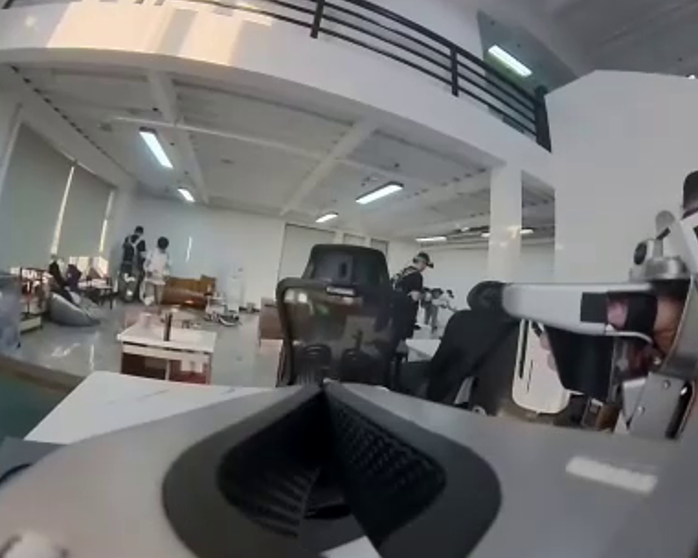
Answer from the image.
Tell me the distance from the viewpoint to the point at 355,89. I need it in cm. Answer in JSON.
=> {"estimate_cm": 185}
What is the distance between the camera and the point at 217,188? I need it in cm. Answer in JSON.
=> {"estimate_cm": 414}
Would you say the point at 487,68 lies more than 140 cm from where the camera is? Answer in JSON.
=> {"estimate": true}
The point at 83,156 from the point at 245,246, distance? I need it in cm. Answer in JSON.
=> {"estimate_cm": 311}
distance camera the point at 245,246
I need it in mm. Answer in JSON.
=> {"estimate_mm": 4568}
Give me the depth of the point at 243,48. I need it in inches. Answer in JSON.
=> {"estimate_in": 59}
